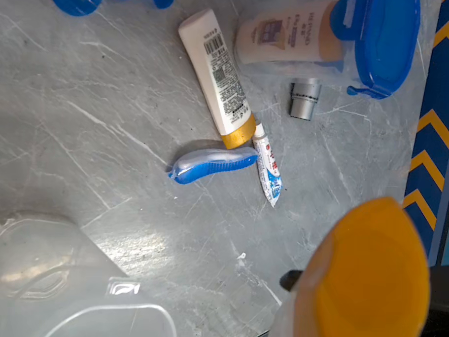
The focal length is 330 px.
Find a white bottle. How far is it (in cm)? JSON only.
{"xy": [199, 31], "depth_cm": 27.6}
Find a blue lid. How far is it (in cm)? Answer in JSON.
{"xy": [380, 8], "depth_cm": 22.7}
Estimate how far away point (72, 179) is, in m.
0.258
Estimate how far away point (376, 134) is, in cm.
56.8
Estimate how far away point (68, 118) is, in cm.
24.8
